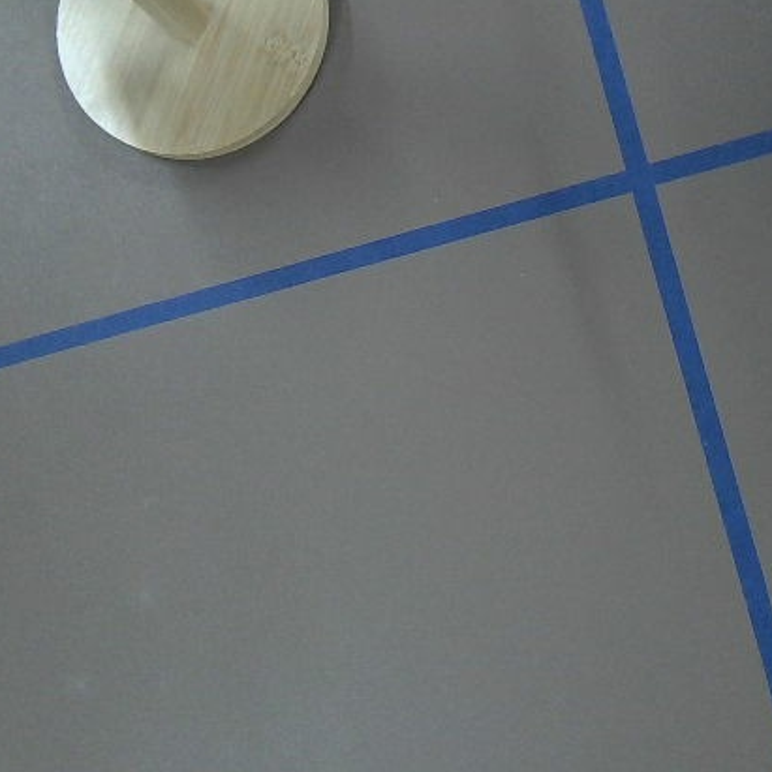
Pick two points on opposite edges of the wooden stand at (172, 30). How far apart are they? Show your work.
Actual size: about 12.8 cm
Endpoints: (57, 30), (325, 30)
Size in pixels = 325 - 57 = 268 px
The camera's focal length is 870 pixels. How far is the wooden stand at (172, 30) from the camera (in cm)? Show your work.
Distance = focal length * actual size / size in pixels = 870 * 12.8 / 268 = 41.6 cm
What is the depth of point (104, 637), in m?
0.400
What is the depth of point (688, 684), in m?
0.371
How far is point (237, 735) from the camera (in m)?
0.391
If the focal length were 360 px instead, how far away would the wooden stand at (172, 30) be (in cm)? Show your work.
Distance = focal length * actual size / size in pixels = 360 * 12.8 / 268 = 17.2 cm
